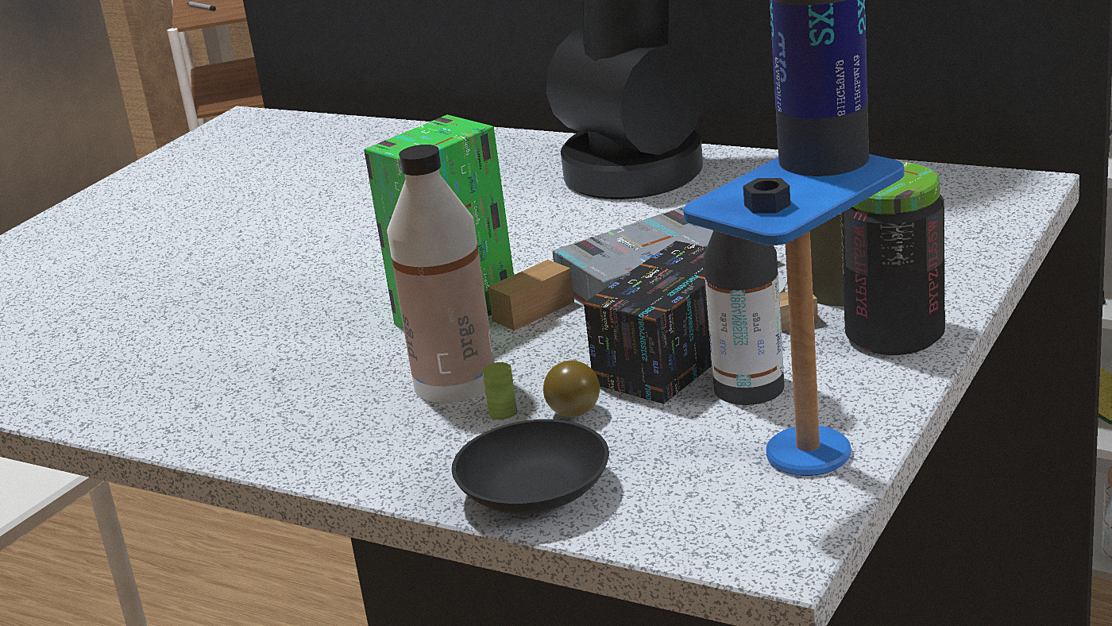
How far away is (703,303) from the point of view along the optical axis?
125.3cm

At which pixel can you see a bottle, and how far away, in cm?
(743, 319), 119.1 cm

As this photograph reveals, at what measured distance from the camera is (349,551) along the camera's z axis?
275.8cm

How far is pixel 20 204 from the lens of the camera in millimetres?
3334

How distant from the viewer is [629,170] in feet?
5.217

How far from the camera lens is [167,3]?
443.6cm

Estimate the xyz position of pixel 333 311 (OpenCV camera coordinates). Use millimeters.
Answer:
(-198, -2, 1452)

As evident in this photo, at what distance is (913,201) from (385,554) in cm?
132.2

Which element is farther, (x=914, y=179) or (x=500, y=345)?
(x=500, y=345)

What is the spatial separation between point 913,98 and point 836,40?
0.652 m

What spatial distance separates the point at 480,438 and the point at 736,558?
221 mm

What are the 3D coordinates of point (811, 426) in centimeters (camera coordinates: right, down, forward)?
(17.7, 7.8, 113.2)

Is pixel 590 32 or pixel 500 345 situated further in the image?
pixel 590 32

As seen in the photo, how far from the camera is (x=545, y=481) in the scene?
115.2 cm

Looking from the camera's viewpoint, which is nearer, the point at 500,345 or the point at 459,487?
the point at 459,487

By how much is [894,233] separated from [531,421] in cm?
30.3

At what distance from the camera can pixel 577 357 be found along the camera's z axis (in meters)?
1.322

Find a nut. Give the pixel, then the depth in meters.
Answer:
(766, 195), 1.021 meters

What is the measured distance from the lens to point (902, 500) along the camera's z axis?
1.877 m
